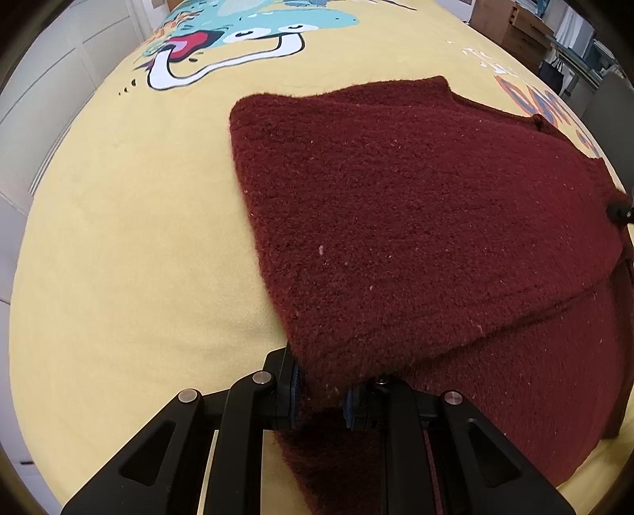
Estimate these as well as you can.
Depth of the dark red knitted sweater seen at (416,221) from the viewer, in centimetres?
Estimated at 10.9 centimetres.

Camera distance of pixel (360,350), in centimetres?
Roughly 8.6 centimetres from the viewpoint.

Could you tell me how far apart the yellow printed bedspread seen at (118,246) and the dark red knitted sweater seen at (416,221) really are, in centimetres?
About 19.6 centimetres, straight-line.

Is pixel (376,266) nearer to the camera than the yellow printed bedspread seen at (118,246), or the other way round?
That would be pixel (376,266).

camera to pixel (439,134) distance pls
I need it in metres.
The depth is 0.133 metres.

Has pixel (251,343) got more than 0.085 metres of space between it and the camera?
Yes

